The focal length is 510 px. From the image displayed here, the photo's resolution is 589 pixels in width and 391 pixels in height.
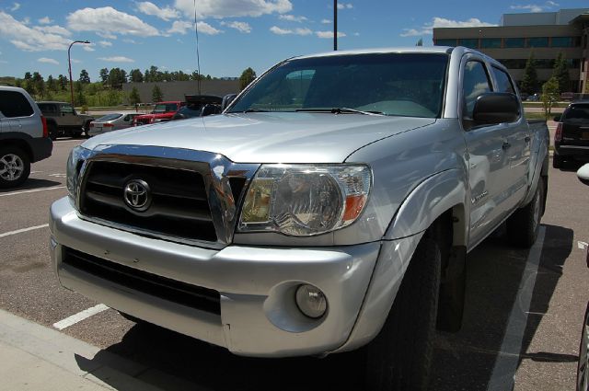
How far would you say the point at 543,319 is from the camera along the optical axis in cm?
351

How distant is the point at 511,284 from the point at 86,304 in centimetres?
333

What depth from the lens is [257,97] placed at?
388cm

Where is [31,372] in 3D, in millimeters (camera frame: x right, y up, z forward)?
(-1419, -954, 2748)

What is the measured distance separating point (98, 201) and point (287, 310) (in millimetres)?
1151

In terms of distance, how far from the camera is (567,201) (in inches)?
312

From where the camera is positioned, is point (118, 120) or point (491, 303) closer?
point (491, 303)

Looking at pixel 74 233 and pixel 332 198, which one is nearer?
pixel 332 198

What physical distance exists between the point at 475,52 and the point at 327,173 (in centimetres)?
240

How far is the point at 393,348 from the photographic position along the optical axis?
7.27 feet

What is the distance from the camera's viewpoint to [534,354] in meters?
3.00

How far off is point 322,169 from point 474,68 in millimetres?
2219

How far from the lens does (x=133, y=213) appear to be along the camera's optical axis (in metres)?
2.32

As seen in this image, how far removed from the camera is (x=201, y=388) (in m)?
2.63

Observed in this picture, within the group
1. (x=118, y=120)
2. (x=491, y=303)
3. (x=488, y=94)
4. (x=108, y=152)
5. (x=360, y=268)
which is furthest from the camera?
(x=118, y=120)

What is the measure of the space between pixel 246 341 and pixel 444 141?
4.74 ft

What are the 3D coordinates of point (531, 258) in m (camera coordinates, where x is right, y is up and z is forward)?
(2.29, -0.60, 4.92)

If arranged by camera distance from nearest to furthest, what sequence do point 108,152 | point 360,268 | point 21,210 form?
point 360,268 → point 108,152 → point 21,210

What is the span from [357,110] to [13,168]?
8.51m

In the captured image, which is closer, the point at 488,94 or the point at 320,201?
the point at 320,201

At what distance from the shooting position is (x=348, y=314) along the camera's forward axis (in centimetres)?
192

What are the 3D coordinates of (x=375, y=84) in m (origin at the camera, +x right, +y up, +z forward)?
(0.53, 0.73, 3.34)

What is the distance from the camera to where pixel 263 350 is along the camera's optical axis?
2010 mm
